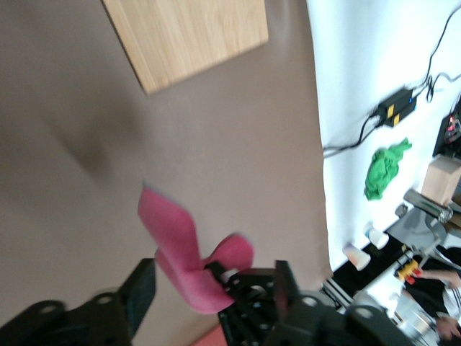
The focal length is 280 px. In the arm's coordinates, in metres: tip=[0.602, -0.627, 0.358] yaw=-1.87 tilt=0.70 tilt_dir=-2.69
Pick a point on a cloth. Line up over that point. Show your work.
Cloth: at (176, 249)
Spot straight below the gripper: (162, 197)
Gap right in the picture: about -0.004 m
Gap up in the picture: about -0.030 m
Picture right, in the arm's axes = (cos(yaw), sin(yaw)) = (cos(-1.87), sin(-1.87)) = (-0.295, -0.956)
Picture up, in the arm's axes = (-sin(yaw), cos(yaw)) = (0.956, -0.295)
Move = gap right * picture right + gap up * picture up = -0.004 * (-0.295, -0.956) + (-0.030) * (0.956, -0.295) = (-0.027, 0.013) m
New position = tip + move = (0.602, -0.627) + (-0.027, 0.013) = (0.575, -0.614) m
Length of the move = sqrt((-0.027)^2 + 0.013^2) = 0.030 m
Lined up before the move (within 0.02 m)? 0.030 >= 0.02, so no
